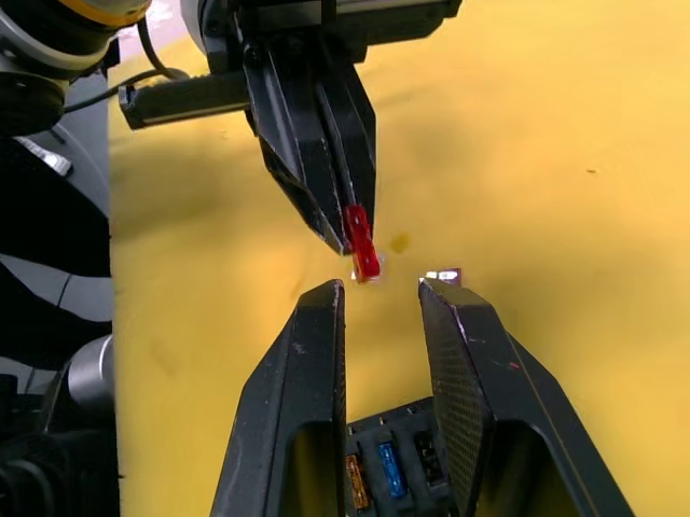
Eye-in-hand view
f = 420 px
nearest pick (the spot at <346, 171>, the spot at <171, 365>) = The spot at <346, 171>
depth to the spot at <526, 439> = 6.1cm
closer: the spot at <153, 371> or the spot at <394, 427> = The spot at <394, 427>
